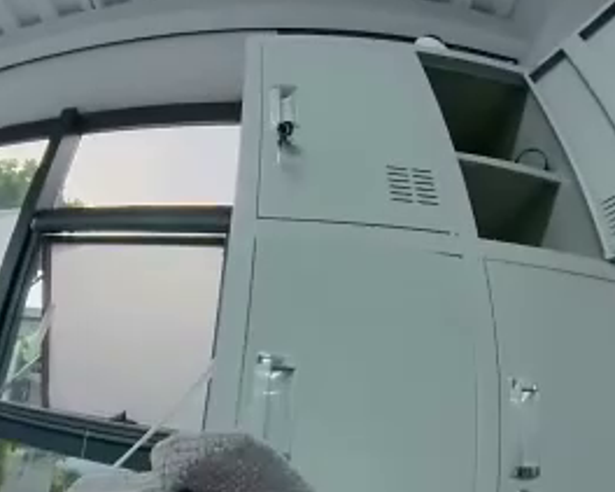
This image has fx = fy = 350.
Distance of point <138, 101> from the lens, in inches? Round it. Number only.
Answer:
64
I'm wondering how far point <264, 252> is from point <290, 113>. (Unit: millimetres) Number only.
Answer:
258
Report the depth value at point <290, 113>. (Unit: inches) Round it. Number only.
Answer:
22
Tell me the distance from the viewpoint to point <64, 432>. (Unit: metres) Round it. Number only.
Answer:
0.80
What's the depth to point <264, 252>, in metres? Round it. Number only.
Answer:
0.43
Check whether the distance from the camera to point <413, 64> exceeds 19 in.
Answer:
Yes.
